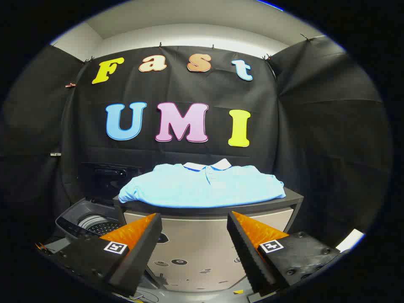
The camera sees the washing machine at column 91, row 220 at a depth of 44.1 cm.
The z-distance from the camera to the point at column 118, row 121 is 85.1 cm.
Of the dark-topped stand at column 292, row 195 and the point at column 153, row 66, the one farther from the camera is the point at column 153, row 66.
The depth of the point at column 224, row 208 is 23.7 cm.
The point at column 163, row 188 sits 26.8 cm from the camera.
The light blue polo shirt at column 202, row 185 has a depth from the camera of 31.2 cm.
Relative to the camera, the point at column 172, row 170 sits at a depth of 42.6 cm.
